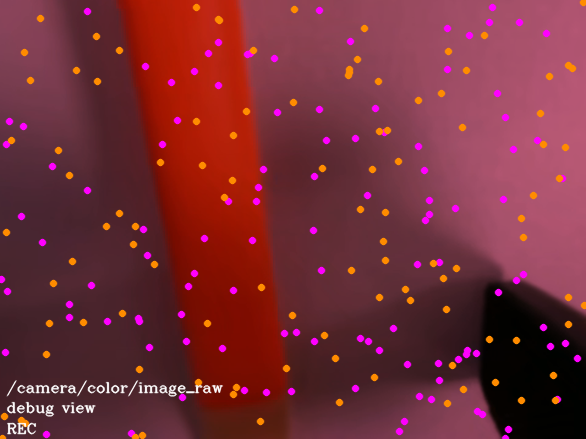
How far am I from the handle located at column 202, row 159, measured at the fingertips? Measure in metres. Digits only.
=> 0.041
